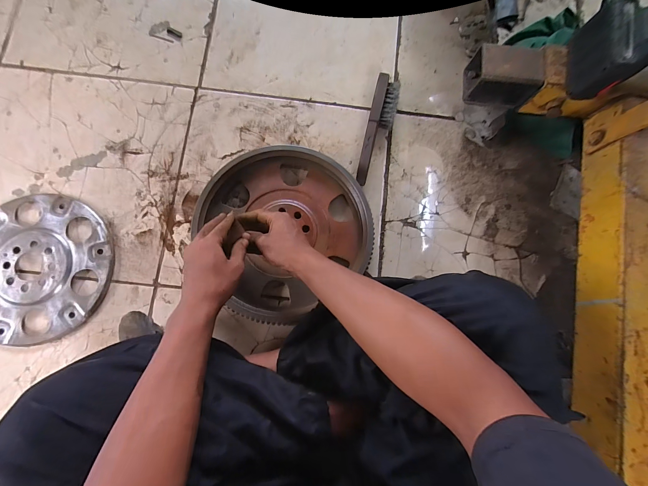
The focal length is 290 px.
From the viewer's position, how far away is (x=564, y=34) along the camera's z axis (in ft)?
1.648

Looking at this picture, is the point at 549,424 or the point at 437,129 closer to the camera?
the point at 549,424

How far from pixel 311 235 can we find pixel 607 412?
1.560ft

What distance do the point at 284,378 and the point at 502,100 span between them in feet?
1.847

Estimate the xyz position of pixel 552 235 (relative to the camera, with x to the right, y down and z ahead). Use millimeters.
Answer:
(456, -14, 579)

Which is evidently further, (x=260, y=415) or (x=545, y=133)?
(x=545, y=133)

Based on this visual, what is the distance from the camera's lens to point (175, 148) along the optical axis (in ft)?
1.873

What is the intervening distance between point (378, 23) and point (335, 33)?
9.9cm

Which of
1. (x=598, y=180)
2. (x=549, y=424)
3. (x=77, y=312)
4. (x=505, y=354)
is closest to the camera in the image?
(x=549, y=424)

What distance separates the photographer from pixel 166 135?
573 mm

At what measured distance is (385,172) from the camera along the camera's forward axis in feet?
1.923

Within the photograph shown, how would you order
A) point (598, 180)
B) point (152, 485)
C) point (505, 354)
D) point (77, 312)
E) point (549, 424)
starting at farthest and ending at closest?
point (77, 312) → point (598, 180) → point (505, 354) → point (152, 485) → point (549, 424)

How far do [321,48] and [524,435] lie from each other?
2.288 feet

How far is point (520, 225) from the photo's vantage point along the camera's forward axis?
1.862 feet

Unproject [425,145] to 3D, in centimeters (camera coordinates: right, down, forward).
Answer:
(20.8, -19.9, 59.4)

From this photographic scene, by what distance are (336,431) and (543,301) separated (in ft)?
1.550

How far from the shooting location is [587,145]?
1.561 feet

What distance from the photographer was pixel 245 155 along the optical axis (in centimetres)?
51.7

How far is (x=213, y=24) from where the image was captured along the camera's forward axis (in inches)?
24.18

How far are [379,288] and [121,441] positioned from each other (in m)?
0.296

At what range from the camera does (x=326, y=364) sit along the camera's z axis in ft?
1.297

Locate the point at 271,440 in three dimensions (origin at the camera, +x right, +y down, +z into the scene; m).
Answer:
(-0.067, 0.253, 0.371)

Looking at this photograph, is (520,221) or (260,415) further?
(520,221)
